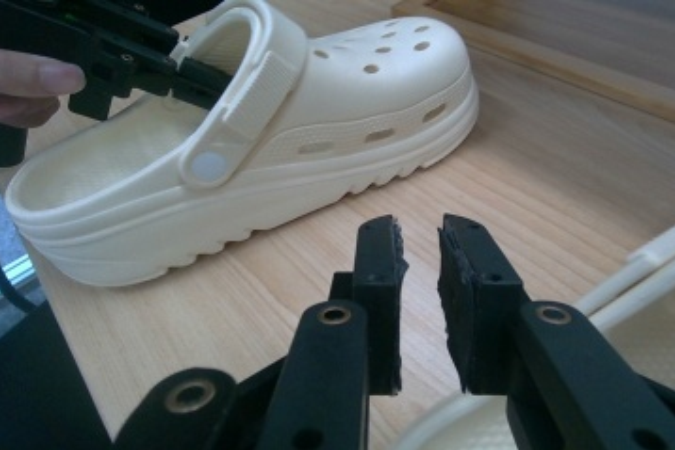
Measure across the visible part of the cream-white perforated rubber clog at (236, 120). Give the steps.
Real size ≈ 25.1 cm
Edge pixels: (12, 212), (455, 32)
Size in pixels = √((455 − 12)² + (212 − 32)²) = 478 px
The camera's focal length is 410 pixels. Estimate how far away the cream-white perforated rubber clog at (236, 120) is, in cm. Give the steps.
Depth = focal length × real size / size in pixels = 410 × 25.1 / 478 = 21.5 cm
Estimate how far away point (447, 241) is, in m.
0.095
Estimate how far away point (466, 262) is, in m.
0.084
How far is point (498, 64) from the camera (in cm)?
32.6
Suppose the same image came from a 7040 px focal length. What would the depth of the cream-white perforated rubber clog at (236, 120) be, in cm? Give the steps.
Depth = focal length × real size / size in pixels = 7040 × 25.1 / 478 = 369.7 cm
